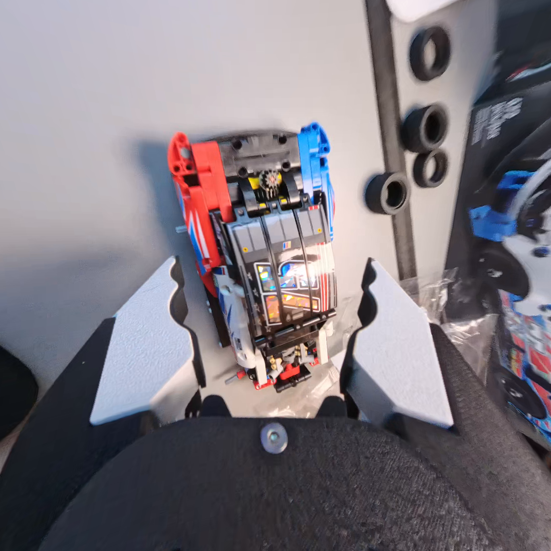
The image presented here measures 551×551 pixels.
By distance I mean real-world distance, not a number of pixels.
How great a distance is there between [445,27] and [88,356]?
0.365 metres

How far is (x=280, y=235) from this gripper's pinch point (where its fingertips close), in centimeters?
1.6

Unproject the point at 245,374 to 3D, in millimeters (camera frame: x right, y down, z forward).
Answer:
(-34, 112, 262)

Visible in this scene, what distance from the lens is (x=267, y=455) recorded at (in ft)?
0.154

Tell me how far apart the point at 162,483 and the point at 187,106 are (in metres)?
0.215

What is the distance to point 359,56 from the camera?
0.209 m

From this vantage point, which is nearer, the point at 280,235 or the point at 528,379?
the point at 280,235

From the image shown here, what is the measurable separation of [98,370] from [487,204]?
382 millimetres

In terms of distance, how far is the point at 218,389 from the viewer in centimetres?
25.4

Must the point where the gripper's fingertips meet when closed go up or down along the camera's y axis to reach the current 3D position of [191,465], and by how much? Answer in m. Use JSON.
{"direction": "down", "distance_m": 0.052}

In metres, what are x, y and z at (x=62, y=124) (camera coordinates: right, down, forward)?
(-0.139, -0.098, 0.151)

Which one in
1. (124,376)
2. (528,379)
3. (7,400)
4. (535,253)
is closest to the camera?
(124,376)

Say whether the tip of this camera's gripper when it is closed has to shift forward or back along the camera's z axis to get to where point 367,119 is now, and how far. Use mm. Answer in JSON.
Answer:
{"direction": "forward", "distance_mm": 76}

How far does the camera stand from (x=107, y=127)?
0.159m

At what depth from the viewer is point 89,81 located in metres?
0.150

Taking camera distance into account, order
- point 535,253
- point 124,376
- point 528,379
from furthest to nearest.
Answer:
1. point 528,379
2. point 535,253
3. point 124,376

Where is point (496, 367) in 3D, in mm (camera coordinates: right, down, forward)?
(281, 117, 294)

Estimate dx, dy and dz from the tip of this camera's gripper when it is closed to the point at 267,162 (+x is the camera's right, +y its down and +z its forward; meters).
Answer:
(-0.005, -0.063, 0.007)

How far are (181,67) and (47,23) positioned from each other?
0.240 ft

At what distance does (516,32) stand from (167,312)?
1.468 feet

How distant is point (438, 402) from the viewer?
0.060 m

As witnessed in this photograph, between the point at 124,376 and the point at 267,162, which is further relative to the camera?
the point at 267,162

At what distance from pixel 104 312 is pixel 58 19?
0.628ft

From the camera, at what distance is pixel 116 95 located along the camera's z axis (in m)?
0.157

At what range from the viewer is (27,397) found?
0.178 m

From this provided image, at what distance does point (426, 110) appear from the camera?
0.741ft

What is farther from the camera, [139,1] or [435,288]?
[435,288]
